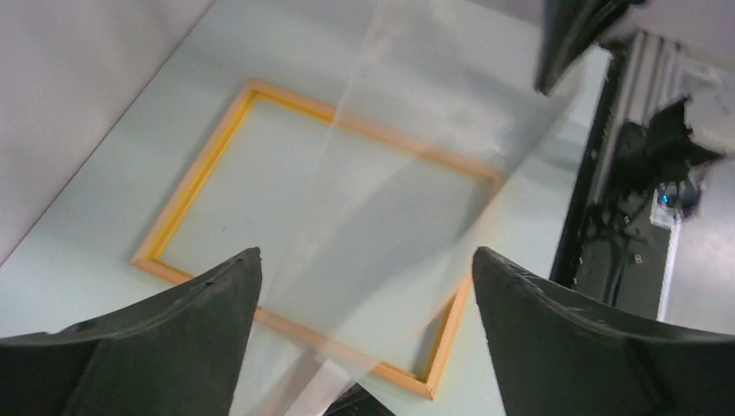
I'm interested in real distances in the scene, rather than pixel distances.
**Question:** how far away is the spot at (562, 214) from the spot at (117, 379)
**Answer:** 605 mm

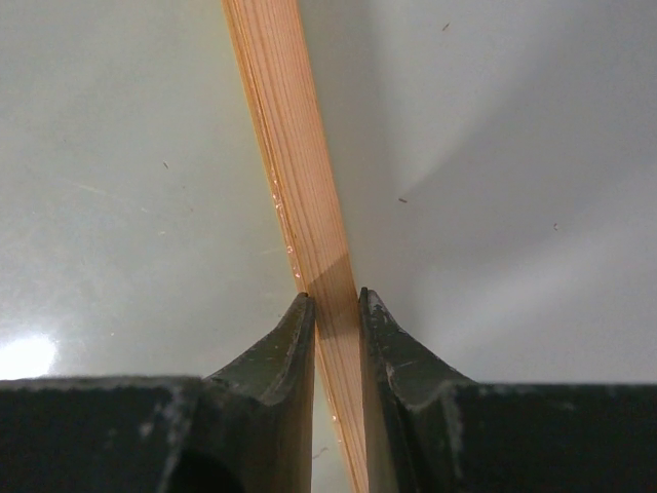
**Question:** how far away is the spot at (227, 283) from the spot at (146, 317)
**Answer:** 32 mm

